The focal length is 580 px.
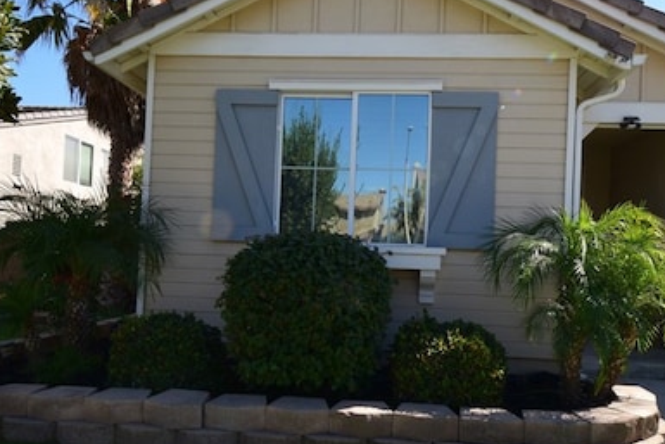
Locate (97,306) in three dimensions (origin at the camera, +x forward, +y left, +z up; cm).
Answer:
(576, 231, -84)

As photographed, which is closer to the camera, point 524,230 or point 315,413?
point 315,413

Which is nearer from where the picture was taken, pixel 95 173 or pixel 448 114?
pixel 448 114

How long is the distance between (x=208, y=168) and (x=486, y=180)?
285 cm

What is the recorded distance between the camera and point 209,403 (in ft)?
13.3

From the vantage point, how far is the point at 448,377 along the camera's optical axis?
14.0ft

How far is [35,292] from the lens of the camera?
16.9 feet

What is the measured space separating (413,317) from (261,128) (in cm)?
246

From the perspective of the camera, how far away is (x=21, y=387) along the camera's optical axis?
173 inches

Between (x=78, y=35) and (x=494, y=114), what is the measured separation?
7.28 meters

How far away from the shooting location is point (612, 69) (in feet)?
18.3

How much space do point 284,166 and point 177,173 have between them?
114 cm

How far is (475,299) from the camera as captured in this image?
5.63 m

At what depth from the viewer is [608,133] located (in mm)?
8576

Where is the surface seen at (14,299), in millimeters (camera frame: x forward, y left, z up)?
(5199, 2800, -694)

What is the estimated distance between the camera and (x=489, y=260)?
5084mm

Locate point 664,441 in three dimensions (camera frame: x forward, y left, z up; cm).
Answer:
(394, -238, -157)

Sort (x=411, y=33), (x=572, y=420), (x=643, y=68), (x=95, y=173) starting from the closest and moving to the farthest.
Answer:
(x=572, y=420)
(x=411, y=33)
(x=643, y=68)
(x=95, y=173)

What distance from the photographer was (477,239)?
5.59 metres

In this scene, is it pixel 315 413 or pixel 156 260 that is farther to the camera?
pixel 156 260

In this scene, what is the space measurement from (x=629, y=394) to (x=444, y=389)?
61.4 inches

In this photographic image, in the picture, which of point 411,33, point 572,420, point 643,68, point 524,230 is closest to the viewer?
point 572,420

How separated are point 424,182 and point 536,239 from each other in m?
1.51
